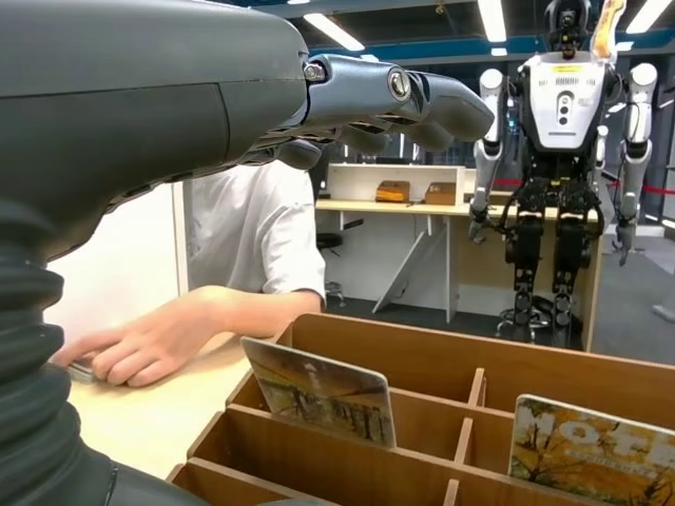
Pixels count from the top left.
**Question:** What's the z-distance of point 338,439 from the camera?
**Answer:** 17.2 cm.

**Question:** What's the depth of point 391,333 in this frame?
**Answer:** 21.7 cm.

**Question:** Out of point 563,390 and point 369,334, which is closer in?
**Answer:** Point 563,390.

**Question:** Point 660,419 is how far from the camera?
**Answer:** 17.1 cm.

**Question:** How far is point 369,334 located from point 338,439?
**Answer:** 6.0 cm.

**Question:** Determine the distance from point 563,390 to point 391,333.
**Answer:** 7.9 cm.

